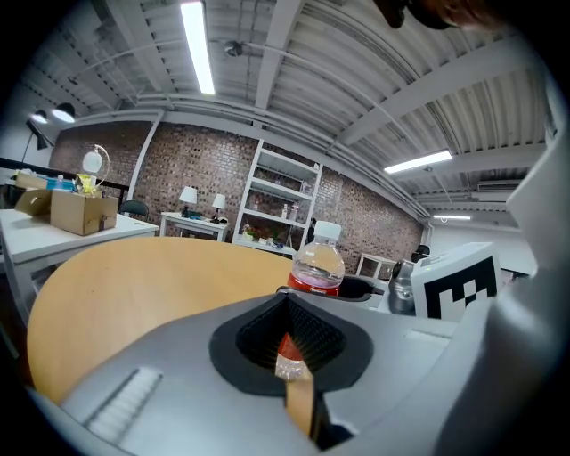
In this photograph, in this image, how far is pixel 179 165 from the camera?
192.7 centimetres

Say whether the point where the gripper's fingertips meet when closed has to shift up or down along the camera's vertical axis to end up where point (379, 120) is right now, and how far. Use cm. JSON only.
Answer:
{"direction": "up", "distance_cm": 154.4}

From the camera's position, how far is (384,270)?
3446 mm

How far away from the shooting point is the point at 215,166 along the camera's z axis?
211.0cm

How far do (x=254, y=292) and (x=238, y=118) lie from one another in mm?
2923

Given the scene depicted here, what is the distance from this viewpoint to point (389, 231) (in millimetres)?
3349

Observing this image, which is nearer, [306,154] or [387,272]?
[306,154]

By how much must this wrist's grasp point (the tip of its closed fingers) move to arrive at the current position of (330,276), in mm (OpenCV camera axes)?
(41, -2, 21)

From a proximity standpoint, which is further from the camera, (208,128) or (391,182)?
(391,182)

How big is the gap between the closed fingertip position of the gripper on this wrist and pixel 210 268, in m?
0.478

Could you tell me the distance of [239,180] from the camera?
2.240 metres

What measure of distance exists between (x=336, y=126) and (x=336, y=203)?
156.2cm

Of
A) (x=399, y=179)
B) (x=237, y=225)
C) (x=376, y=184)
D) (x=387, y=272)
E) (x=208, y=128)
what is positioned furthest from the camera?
(x=387, y=272)

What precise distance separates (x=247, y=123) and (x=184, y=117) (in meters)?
1.287

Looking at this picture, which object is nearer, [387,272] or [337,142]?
[337,142]

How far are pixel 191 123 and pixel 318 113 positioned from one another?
2384mm

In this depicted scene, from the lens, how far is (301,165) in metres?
1.843

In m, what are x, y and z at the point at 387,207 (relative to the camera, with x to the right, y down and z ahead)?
(2.988, -0.565, 3.272)

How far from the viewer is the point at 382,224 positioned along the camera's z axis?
3232 mm

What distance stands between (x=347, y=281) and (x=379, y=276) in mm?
4514

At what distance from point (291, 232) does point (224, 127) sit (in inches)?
93.38

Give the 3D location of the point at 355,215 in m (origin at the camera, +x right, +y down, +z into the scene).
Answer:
(1.703, -0.296, 2.938)

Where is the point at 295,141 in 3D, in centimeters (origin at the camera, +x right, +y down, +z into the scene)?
(23.9, -174.1, 243.0)

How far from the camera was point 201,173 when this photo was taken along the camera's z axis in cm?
205.6

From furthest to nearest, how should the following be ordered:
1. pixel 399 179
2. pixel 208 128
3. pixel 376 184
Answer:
pixel 376 184, pixel 399 179, pixel 208 128

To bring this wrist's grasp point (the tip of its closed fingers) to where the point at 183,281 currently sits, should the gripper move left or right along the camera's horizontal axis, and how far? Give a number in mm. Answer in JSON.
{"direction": "left", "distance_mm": 301}

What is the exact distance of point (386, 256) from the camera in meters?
3.381
